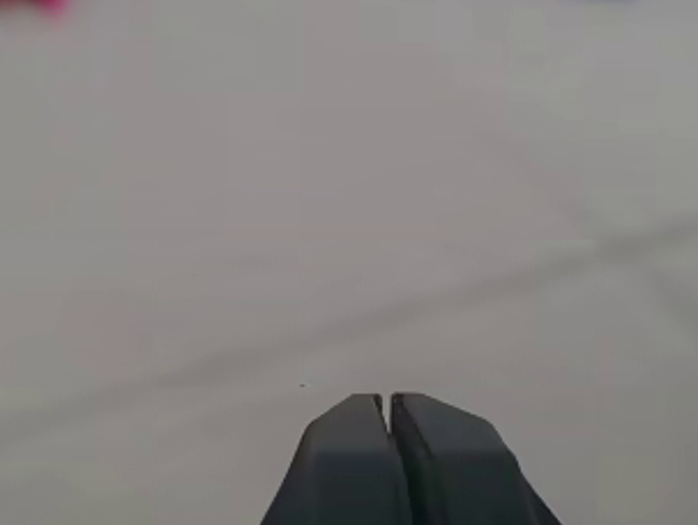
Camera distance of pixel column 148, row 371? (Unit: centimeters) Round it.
20 centimeters from the camera.
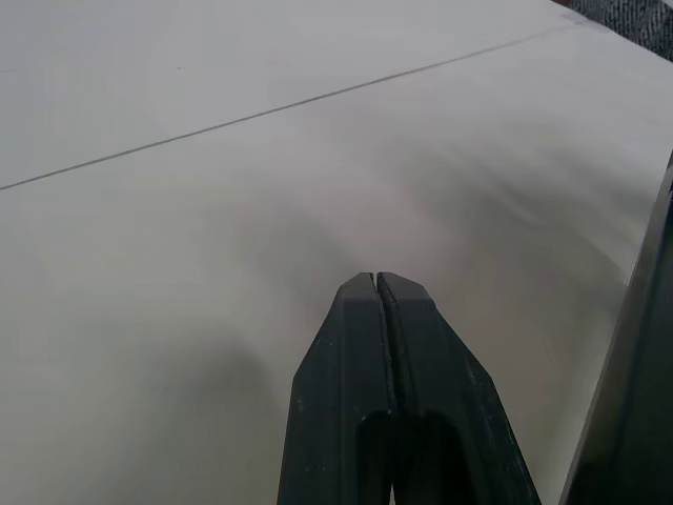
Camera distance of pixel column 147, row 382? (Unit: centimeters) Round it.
11 centimeters from the camera.
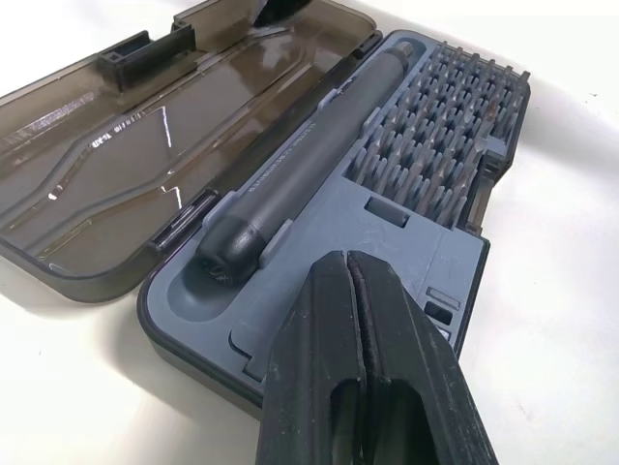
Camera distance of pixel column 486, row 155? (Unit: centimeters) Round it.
15 centimeters from the camera.
